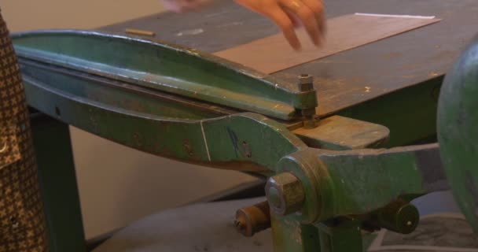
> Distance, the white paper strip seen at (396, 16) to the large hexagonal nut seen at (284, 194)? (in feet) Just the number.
2.9
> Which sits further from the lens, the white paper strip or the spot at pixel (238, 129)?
white paper strip
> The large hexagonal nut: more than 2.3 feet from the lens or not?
Yep.
